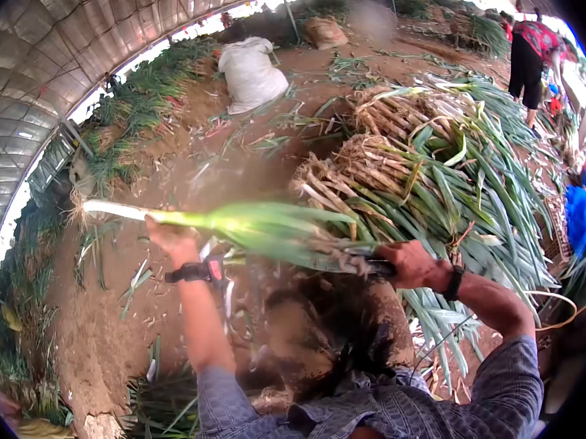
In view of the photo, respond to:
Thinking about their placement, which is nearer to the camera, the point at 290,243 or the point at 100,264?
the point at 290,243

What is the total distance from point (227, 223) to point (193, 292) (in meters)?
0.171

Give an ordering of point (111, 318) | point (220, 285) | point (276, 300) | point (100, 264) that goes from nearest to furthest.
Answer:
point (220, 285) → point (276, 300) → point (111, 318) → point (100, 264)

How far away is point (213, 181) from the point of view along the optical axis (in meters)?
1.475

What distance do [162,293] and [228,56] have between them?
1740mm

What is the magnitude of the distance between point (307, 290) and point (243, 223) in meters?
0.593

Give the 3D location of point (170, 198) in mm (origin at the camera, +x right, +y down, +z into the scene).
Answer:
(-937, -153, 1542)

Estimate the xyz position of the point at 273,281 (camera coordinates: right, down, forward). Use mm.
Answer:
(-90, 295, 1032)

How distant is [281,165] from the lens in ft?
4.506

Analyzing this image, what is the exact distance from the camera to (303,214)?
0.544 m

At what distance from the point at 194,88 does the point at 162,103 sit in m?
0.346

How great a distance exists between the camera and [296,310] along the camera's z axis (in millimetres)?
508

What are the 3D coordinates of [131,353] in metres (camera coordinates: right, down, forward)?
(-0.983, 0.858, 0.941)

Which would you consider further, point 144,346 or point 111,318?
point 111,318

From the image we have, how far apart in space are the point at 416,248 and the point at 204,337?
1.380 ft

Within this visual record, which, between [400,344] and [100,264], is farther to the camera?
[100,264]

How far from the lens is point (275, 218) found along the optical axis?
50.9 centimetres

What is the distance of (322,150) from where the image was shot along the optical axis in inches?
52.17

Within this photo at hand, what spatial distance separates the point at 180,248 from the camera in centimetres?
39.1

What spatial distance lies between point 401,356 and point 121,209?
2.434 ft

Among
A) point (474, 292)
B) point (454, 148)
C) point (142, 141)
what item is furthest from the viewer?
point (142, 141)

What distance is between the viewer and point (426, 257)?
372 millimetres

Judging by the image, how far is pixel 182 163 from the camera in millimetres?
1632
